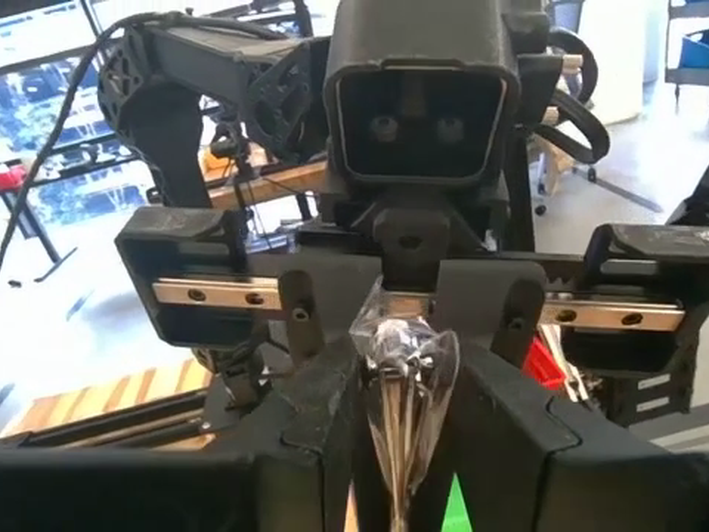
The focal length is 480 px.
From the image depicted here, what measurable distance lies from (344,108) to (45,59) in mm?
4866

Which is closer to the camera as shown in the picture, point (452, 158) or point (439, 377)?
point (439, 377)

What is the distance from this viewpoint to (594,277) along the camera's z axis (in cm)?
14.5

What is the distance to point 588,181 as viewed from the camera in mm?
3255

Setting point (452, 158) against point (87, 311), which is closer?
point (452, 158)

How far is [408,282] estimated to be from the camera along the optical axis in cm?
15.1

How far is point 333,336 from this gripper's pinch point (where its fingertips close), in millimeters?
32

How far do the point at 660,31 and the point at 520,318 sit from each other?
494.8cm

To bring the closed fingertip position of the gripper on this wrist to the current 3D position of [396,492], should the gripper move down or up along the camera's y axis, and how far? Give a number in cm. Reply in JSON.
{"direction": "down", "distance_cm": 2.9}

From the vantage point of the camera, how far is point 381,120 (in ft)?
0.432

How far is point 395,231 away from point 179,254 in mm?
70

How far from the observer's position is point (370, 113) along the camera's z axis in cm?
13.0

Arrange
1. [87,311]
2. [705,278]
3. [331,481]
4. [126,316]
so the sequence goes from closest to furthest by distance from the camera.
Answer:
[331,481] < [705,278] < [126,316] < [87,311]

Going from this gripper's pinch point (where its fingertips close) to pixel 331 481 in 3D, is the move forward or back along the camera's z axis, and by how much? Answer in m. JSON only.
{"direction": "back", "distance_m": 0.043}

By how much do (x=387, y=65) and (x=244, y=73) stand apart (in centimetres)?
18.5

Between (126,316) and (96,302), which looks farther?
(96,302)

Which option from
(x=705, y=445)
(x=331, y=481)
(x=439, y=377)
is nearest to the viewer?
(x=331, y=481)

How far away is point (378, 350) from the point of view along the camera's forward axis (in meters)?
0.104

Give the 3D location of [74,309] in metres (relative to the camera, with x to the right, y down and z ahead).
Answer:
(-1.956, 0.304, 3.347)

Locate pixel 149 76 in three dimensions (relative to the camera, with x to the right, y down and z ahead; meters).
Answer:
(-0.162, -0.150, 0.380)

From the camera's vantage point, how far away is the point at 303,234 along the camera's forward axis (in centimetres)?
15.0

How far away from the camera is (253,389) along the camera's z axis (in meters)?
0.592

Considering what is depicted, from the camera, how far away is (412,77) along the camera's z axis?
0.121 meters

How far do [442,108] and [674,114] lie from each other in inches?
192.85

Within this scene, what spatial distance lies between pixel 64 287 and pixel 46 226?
0.858m

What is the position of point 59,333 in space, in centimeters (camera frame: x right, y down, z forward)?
(-187.7, 42.8, 304.7)

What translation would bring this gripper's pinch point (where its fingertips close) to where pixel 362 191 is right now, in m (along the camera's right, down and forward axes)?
(-0.009, -0.043, 0.040)
